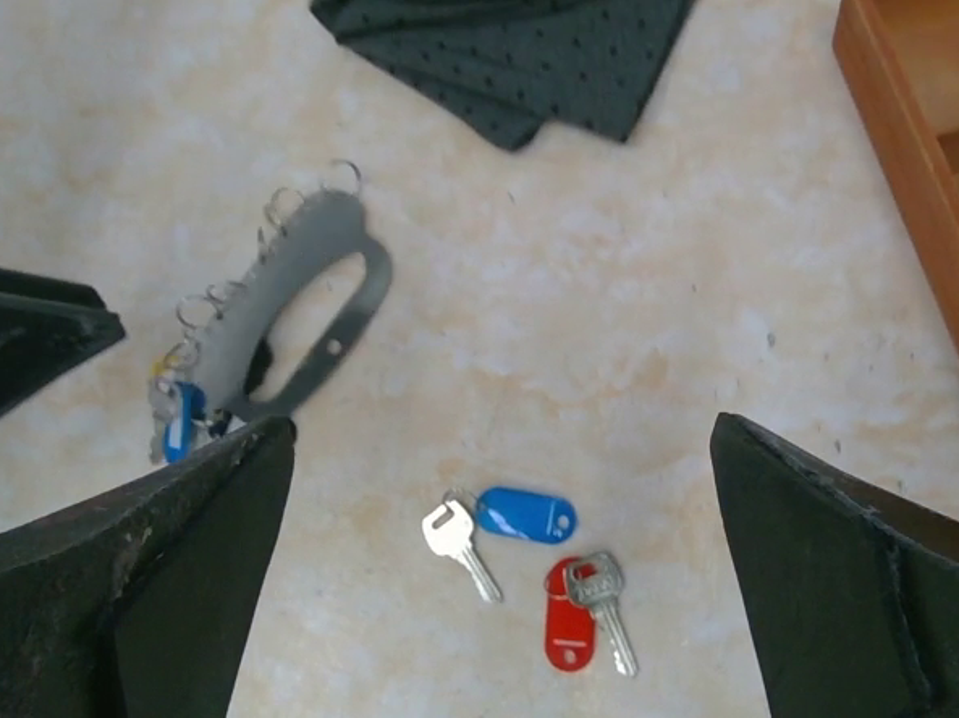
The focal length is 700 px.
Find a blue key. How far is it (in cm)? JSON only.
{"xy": [523, 515], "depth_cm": 32.9}
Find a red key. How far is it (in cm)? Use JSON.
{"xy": [570, 628], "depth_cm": 31.1}
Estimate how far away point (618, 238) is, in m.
0.36
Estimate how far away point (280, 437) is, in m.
0.14
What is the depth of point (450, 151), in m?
0.41
